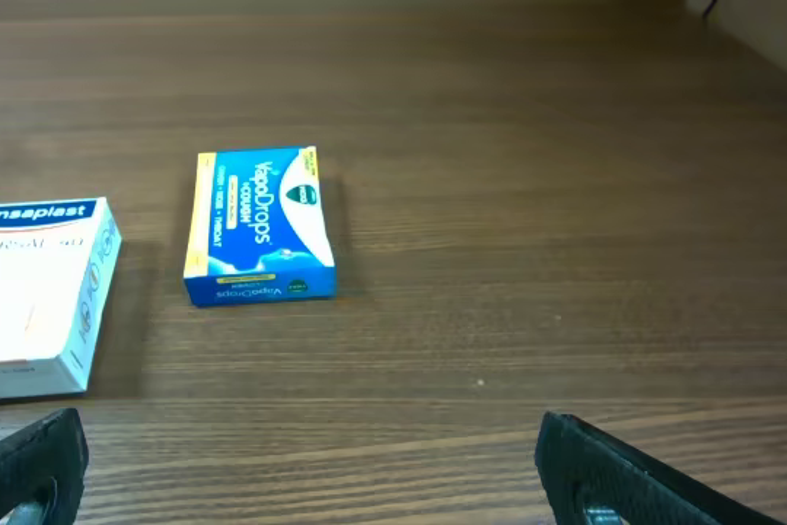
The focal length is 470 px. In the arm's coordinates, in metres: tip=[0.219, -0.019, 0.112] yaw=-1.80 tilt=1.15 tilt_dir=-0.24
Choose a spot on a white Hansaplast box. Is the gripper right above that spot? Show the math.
White Hansaplast box: at (0, 298)
Spot straight below the gripper: below the picture
Error right in the picture: about -0.150 m
Error up in the picture: about 0.094 m
Picture right, in the arm's axes = (cos(yaw), sin(yaw)) = (cos(-1.80), sin(-1.80)) = (-0.227, -0.974)
Picture up, in the arm's axes = (-sin(yaw), cos(yaw)) = (0.974, -0.227)
Move = error right * picture right + error up * picture up = -0.150 * (-0.227, -0.974) + 0.094 * (0.974, -0.227) = (0.126, 0.125) m
New position = tip + move = (0.219, -0.019) + (0.126, 0.125) = (0.345, 0.106) m
Length of the move = sqrt(0.126^2 + 0.125^2) = 0.177 m
Lined up (within 0.02 m)? 0.177 >= 0.02, so no
